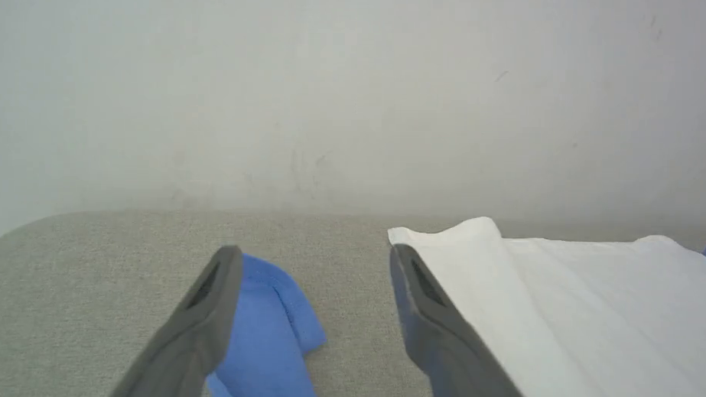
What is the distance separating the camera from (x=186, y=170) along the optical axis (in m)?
0.484

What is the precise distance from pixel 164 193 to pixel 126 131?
0.334ft

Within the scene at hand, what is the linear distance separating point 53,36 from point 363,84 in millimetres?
330

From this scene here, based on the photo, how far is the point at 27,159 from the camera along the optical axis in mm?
442

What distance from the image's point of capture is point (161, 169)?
0.478m

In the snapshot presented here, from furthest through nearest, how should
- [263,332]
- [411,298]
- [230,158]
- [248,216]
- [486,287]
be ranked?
[230,158] > [248,216] > [486,287] > [263,332] > [411,298]

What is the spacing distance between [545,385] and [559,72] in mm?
365

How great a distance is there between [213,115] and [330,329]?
0.972 feet

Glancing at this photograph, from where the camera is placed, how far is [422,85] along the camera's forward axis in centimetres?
45.0

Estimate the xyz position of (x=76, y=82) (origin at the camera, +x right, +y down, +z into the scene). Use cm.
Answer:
(-30.6, -12.9, 39.1)

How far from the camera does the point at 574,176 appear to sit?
0.573 m

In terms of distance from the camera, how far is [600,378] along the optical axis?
0.266m

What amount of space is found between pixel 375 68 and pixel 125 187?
1.192 feet

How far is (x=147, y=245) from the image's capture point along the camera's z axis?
1.092 feet

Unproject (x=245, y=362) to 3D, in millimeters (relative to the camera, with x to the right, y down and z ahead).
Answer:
(-67, 103, 229)

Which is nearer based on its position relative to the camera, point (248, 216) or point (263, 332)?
point (263, 332)

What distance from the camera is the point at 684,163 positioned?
0.583 metres

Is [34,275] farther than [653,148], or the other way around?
[653,148]

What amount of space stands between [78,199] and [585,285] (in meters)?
0.611

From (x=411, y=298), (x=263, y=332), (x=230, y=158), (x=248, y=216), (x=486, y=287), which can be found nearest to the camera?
(x=411, y=298)

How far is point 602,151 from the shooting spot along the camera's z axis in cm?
55.0

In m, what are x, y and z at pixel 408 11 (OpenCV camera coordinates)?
(0.056, -0.194, 0.394)

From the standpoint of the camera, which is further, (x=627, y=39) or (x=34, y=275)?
(x=627, y=39)
